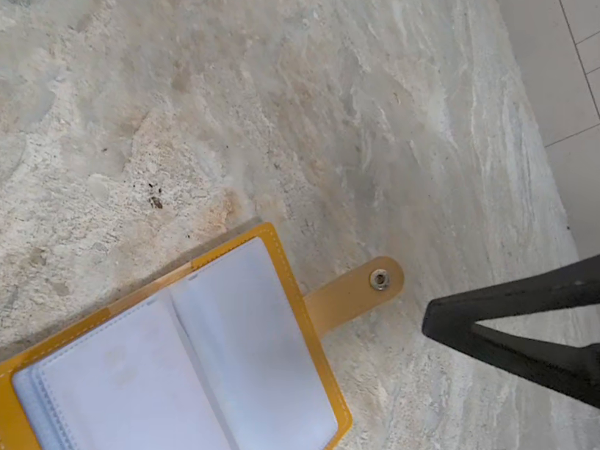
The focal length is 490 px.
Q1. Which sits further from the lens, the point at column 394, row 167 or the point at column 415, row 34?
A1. The point at column 415, row 34

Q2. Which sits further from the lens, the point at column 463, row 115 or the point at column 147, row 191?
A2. The point at column 463, row 115

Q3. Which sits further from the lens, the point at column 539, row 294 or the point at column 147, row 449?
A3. The point at column 539, row 294

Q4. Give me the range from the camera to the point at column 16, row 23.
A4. 17.9 cm

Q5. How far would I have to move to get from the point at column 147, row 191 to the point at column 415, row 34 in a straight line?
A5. 35.7 cm

